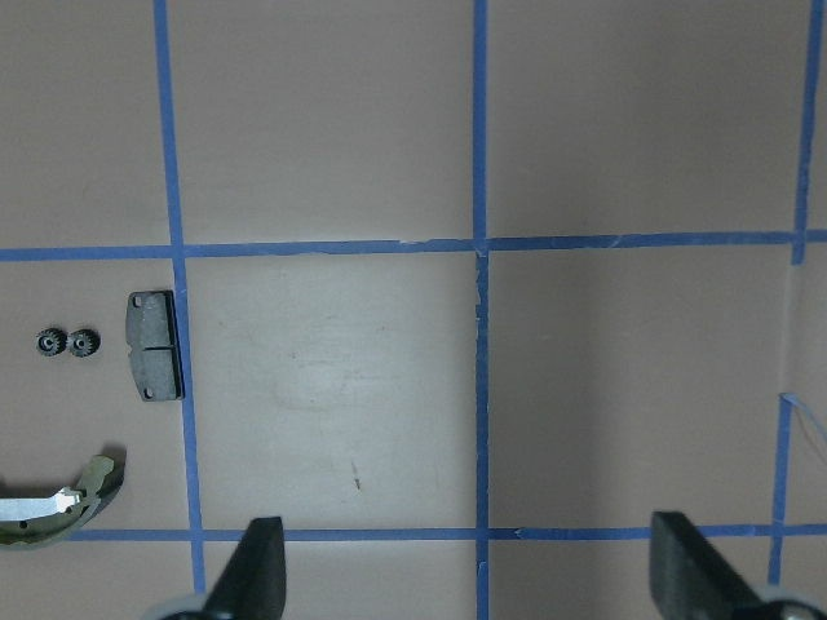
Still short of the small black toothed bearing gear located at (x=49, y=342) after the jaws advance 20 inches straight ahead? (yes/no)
No

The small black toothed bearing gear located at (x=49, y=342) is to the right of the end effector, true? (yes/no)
No

